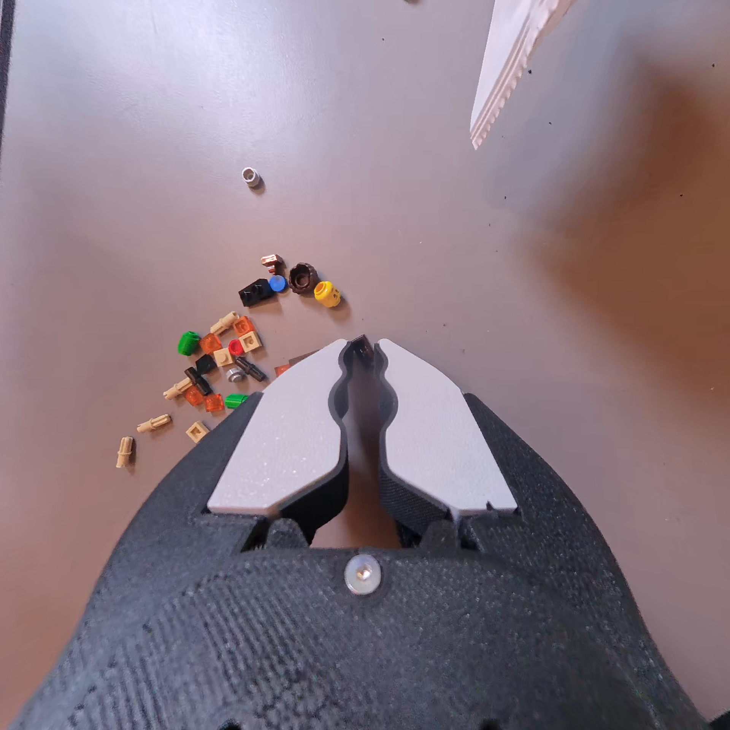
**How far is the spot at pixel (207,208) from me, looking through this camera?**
5.9 inches

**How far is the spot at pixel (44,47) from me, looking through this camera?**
5.9 inches

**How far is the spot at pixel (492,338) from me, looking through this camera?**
5.5 inches

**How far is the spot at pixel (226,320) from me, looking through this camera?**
5.8 inches

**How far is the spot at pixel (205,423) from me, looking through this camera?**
6.3 inches

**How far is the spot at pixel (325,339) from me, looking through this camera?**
5.9 inches

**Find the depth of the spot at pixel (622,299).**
5.2 inches

